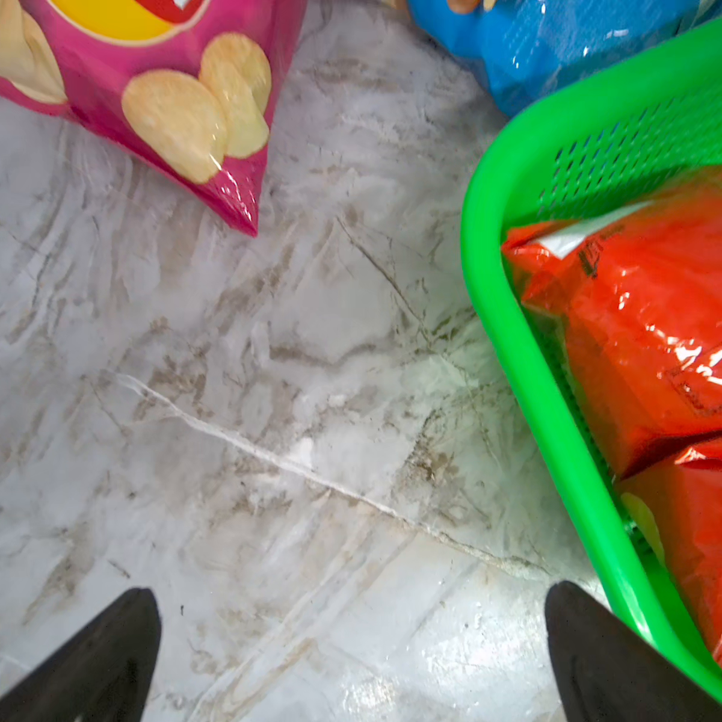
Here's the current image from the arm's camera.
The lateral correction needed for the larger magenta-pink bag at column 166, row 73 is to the left.
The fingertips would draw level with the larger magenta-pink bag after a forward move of eight inches.
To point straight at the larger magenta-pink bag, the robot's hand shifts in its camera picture up.
